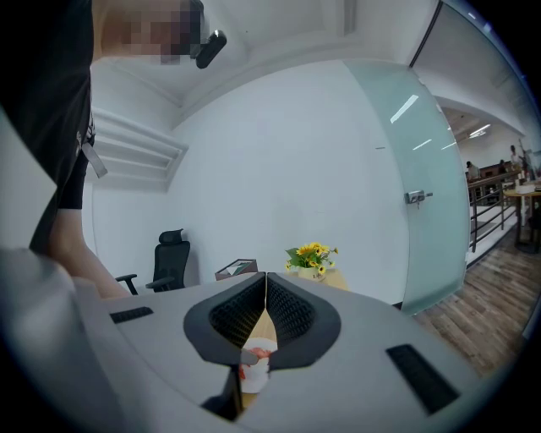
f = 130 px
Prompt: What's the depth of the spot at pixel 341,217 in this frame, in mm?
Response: 848 mm

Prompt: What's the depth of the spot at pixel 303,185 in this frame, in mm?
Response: 925 mm

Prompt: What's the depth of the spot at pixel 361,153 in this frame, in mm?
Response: 775 mm

